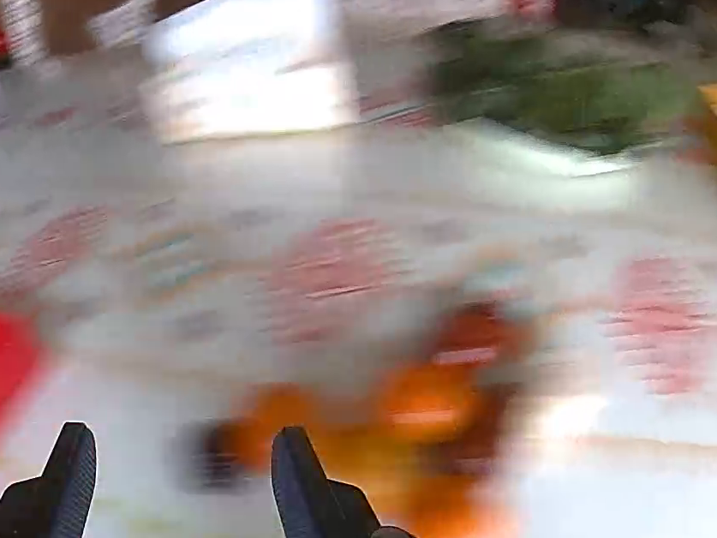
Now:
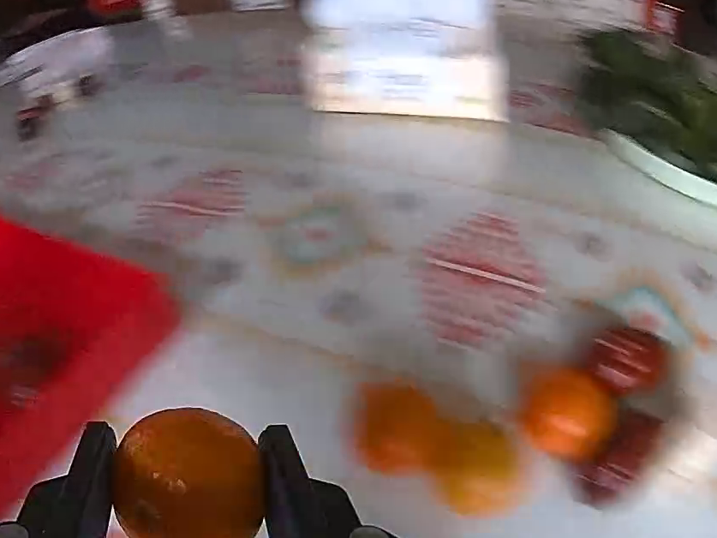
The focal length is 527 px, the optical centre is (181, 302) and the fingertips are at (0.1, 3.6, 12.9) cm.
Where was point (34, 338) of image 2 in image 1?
out of view
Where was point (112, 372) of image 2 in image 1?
out of view
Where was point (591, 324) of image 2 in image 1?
[446, 307]
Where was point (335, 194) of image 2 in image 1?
[186, 221]
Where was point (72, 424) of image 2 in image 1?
out of view
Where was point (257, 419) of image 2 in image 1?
[120, 442]
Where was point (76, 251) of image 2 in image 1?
out of view
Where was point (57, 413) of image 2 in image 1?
out of view
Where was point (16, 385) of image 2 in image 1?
out of view
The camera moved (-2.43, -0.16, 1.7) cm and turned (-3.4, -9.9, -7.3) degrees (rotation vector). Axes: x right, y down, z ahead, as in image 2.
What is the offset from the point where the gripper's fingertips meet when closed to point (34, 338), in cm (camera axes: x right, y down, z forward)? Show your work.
In image 1: out of view, so can't triangulate
Estimated depth ≈ 25.4 cm
Right of the camera ≈ -7.3 cm
Down from the camera ≈ 1.8 cm
Offset = (right, down, depth) − fingertips = (-7.3, 1.8, 25.4) − (0.1, 3.6, 12.9) = (-7.4, -1.8, 12.5) cm
Between the fingers? no
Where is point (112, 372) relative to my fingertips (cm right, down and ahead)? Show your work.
In image 1: out of view, so can't triangulate
Estimated depth ≈ 23.3 cm
Right of the camera = (x − centre x) × depth / focal length = (112 − 181) × 23.3 / 527 = -3.1 cm
Down from the camera = (y − centre y) × depth / focal length = (372 − 302) × 23.3 / 527 = 3.1 cm
Offset = (right, down, depth) − fingertips = (-3.1, 3.1, 23.3) − (0.1, 3.6, 12.9) = (-3.2, -0.5, 10.4) cm
Between the fingers? no
